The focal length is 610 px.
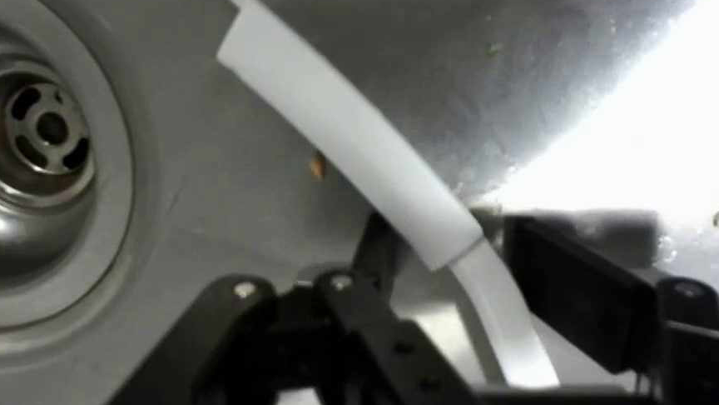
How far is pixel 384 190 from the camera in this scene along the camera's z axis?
150 millimetres

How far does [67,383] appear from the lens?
18.7 cm

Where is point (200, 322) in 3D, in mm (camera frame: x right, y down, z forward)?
(-29, 22, 110)

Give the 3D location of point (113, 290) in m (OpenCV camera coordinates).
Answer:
(-0.072, 0.025, 0.176)

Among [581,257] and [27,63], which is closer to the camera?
[581,257]

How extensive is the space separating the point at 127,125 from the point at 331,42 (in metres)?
0.06

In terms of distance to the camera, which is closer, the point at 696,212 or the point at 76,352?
the point at 696,212

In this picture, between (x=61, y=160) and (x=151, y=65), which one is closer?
(x=151, y=65)

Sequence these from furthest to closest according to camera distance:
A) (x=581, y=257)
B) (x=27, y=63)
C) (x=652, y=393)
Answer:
(x=27, y=63)
(x=581, y=257)
(x=652, y=393)

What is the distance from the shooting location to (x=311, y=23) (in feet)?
0.49

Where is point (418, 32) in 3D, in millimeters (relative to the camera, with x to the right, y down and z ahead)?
(14, -42, 150)

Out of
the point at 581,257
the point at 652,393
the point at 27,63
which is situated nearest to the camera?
the point at 652,393

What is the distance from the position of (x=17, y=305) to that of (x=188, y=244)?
0.06 metres

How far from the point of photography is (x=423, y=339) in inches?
3.93

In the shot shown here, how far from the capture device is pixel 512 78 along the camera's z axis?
15.1cm

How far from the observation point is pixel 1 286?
18.2cm

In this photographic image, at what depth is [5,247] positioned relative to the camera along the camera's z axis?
187 millimetres

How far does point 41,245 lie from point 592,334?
0.517 feet

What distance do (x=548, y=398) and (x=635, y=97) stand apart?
0.281 ft

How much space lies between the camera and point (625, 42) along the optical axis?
0.479ft

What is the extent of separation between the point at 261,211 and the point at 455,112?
58 mm

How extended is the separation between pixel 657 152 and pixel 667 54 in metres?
0.02

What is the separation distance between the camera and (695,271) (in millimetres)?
161
